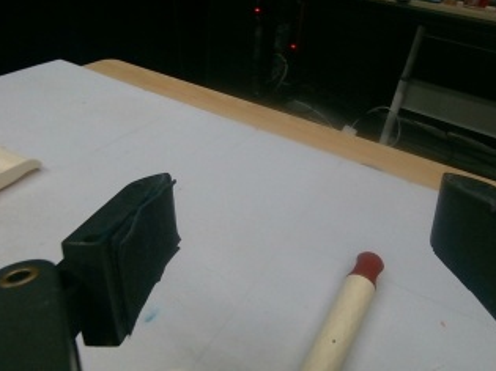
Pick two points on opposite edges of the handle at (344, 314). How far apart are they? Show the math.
True span ≈ 2.1 cm
Endpoints: (331, 308), (361, 322)
Span in the image = √((361 - 331)² + (322 - 308)²) = 33 px
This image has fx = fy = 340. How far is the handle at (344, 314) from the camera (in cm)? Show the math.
Depth = focal length · true span / span in the image = 340 · 2.1 / 33 = 21.6 cm
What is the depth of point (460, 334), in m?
0.243
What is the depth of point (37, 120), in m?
0.423
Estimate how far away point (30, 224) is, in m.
0.288
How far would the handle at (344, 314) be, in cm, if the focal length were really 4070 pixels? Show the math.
Depth = focal length · true span / span in the image = 4070 · 2.1 / 33 = 259.0 cm
